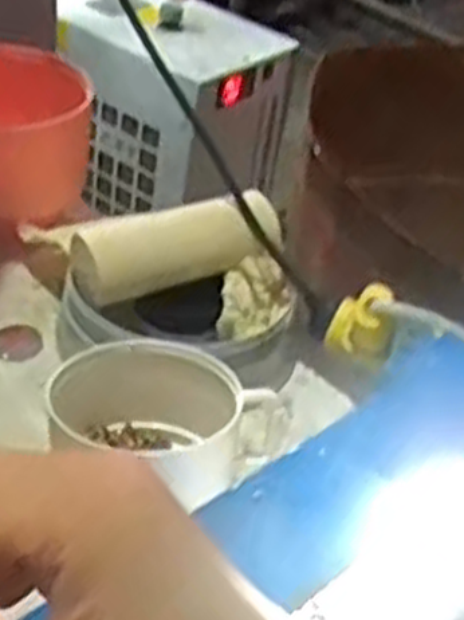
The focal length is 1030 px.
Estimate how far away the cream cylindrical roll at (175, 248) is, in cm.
71.3
